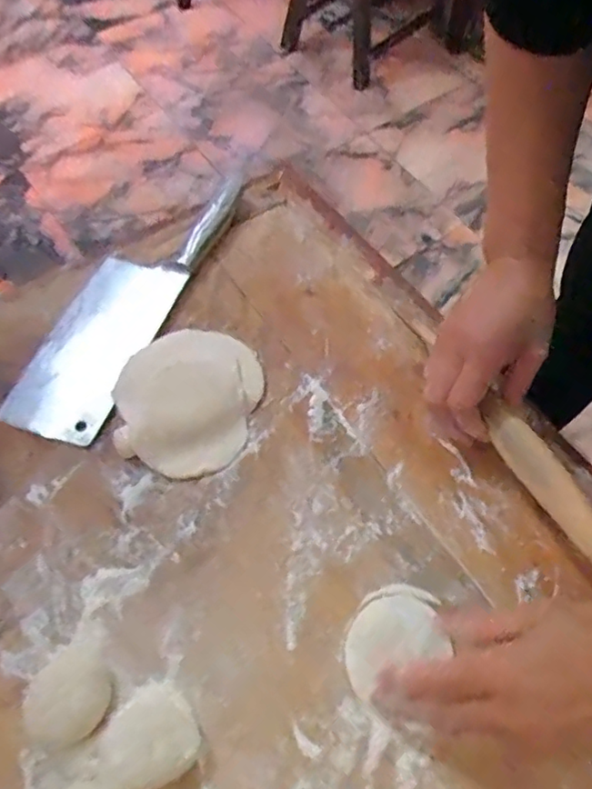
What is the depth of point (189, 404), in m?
0.472
